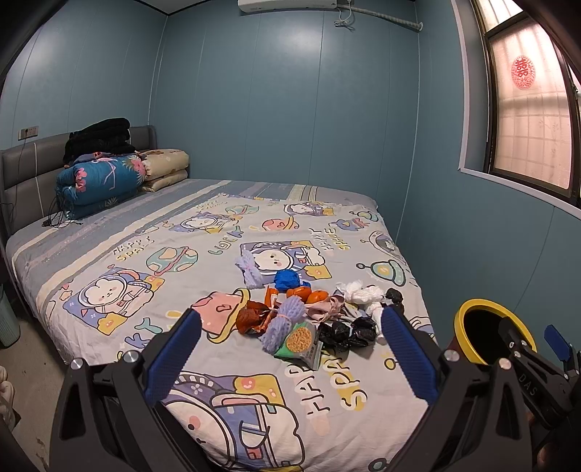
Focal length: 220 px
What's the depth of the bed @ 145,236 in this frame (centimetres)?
77 centimeters
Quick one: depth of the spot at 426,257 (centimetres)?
121 centimeters
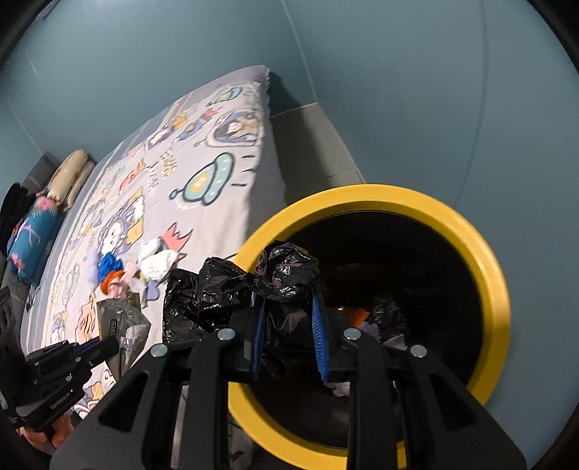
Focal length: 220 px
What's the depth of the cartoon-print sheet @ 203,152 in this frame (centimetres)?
53 centimeters
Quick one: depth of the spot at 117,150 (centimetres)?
125 centimeters
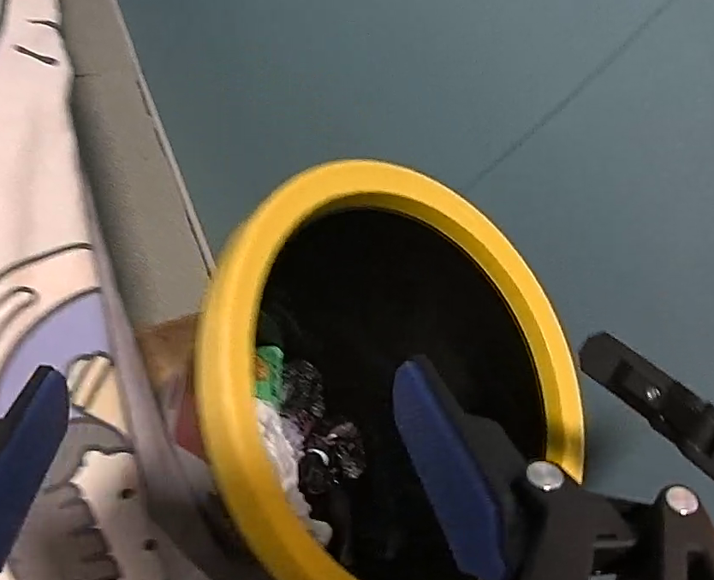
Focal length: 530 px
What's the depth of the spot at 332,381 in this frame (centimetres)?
48 centimeters
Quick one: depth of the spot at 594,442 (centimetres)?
43 centimeters
